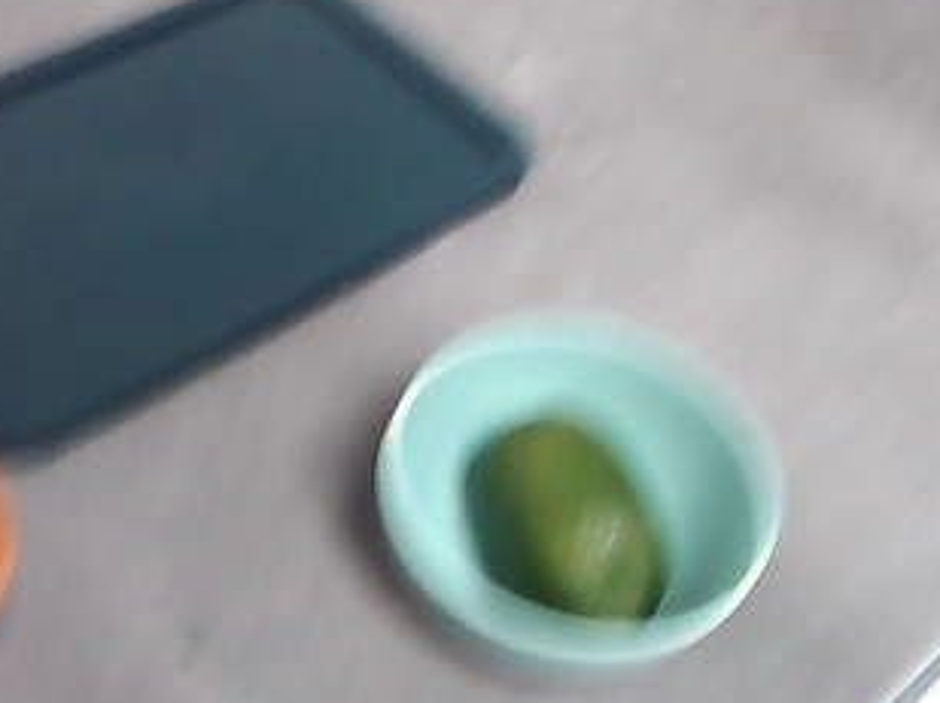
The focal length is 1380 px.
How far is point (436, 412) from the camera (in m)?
0.445
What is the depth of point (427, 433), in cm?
44.5
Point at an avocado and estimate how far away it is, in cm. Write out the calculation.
Pixel: (573, 521)
Opposite edges: (480, 542), (650, 508)
Apparent span = sqrt((650 - 480)^2 + (542 - 508)^2) = 173 px
Physical span ≈ 5.6 cm
Distance from the camera = focal length * physical span / apparent span = 1380 * 5.6 / 173 = 44.7 cm
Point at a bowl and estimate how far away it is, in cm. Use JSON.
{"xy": [716, 454], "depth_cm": 45.1}
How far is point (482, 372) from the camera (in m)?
0.451
